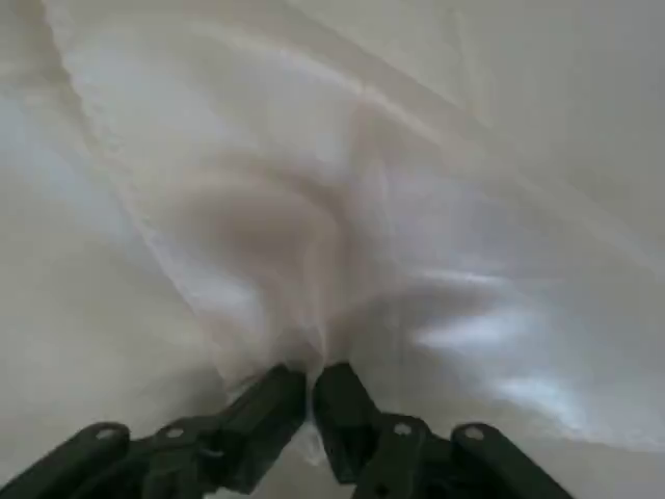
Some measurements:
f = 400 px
[request] I'd like the distance from the camera to the spot at (627, 114). No need to be exact.
[reply] around 15cm
[request] is the spot at (176, 229) further away than 34cm from cam
(Y/N)
[reply] N
[request] How far into the scene is the spot at (157, 193), counting from the camera? No need to be exact.
[reply] around 15cm
[request] Checking: how far is the spot at (393, 271) from my camera right now? No need to be exact.
[reply] around 15cm
[request] How far off is the spot at (249, 303) from whoever took this picture? No need to be exact.
[reply] around 15cm
